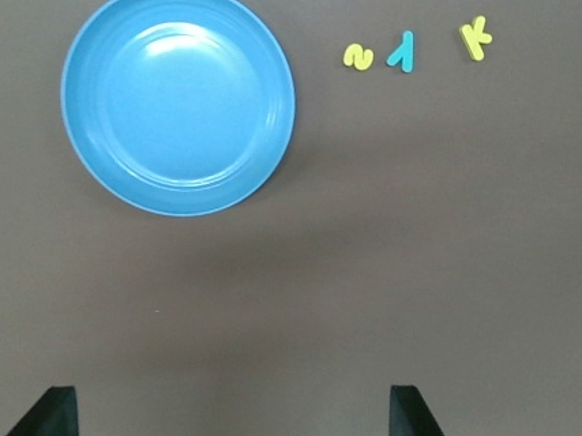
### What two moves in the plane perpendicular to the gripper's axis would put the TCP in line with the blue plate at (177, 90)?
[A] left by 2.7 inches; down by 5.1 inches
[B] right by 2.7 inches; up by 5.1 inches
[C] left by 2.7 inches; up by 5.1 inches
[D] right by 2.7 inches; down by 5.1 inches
C

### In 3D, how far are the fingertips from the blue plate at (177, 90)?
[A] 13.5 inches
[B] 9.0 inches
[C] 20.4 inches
A

